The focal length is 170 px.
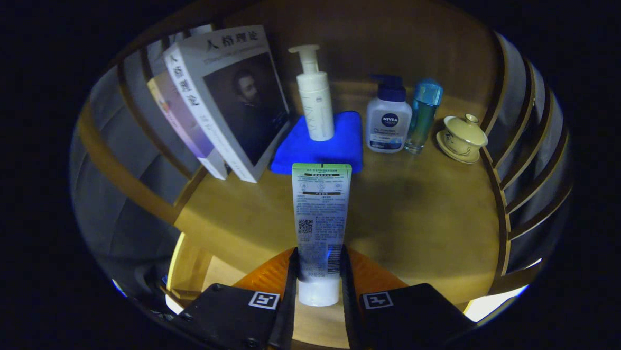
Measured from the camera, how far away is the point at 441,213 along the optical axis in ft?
0.55

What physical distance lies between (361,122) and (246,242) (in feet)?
0.97

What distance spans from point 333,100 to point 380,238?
279mm

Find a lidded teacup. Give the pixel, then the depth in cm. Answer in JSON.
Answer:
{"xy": [463, 136], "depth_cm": 17.4}

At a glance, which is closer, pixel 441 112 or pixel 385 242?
pixel 385 242

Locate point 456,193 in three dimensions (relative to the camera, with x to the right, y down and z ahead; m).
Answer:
(0.206, 0.027, 0.179)

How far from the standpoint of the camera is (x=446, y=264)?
4.91 inches

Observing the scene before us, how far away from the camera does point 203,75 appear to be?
0.13m

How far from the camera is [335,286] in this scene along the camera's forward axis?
11.6 centimetres

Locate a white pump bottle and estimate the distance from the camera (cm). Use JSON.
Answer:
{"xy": [315, 96], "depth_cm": 21.1}

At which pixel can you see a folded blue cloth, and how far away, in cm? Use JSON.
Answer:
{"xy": [318, 146], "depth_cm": 26.3}

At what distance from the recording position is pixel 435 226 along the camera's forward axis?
16.0cm

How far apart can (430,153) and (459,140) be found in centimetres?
6.0

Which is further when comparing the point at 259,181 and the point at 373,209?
the point at 259,181

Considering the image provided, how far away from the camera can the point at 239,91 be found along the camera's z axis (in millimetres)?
190

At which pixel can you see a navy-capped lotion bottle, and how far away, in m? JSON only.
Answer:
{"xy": [388, 120], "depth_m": 0.194}

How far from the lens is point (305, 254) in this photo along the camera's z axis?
0.12 m

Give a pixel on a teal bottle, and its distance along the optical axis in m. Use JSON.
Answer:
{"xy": [424, 116], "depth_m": 0.176}

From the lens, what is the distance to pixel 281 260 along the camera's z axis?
0.378ft

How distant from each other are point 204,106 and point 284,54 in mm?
190

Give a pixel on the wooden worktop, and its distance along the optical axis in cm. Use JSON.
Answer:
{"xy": [419, 216], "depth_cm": 17.5}

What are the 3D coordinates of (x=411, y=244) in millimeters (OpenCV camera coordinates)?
(111, 89, 155)
